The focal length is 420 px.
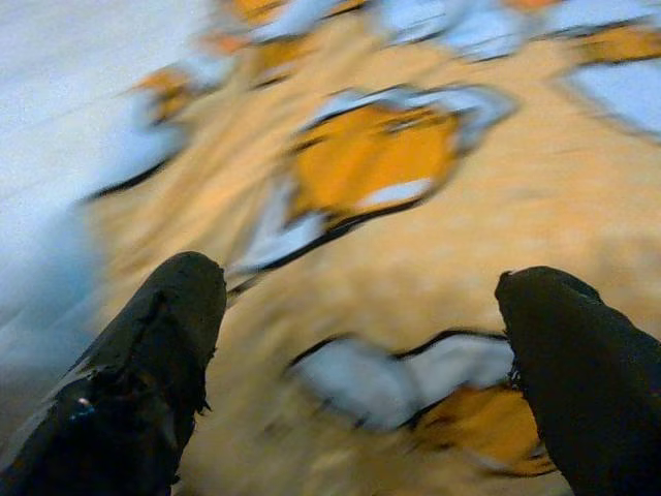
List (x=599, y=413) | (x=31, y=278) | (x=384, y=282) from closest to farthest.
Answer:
(x=599, y=413) < (x=384, y=282) < (x=31, y=278)

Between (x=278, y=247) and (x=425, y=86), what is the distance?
20.3 cm

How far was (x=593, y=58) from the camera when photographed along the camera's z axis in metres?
0.380

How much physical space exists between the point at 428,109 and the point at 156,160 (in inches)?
9.01

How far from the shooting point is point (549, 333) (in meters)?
0.082

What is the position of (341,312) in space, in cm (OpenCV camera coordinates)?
(0.7, 4.6, 27.9)

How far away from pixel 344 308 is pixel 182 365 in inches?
8.23

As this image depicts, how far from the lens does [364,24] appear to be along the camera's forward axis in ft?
1.435

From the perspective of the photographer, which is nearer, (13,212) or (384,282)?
(384,282)

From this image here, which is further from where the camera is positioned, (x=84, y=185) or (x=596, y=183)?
(x=84, y=185)

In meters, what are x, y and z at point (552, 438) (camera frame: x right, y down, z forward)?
(0.043, 0.037, 0.080)

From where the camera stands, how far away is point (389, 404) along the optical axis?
30.6 centimetres

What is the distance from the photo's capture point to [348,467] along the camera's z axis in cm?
39.4

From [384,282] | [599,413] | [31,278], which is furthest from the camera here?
[31,278]

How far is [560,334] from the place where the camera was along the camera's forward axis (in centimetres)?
7.8

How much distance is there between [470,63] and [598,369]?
1.273 feet

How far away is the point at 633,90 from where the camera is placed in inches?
13.77

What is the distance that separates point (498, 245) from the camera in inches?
10.81

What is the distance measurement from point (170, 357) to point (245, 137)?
292 millimetres

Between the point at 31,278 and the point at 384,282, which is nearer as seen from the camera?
the point at 384,282

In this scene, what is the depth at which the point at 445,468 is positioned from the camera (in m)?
0.351

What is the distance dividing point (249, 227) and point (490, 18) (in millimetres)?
358

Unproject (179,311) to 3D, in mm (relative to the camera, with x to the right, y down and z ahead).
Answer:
(-28, 12, 77)
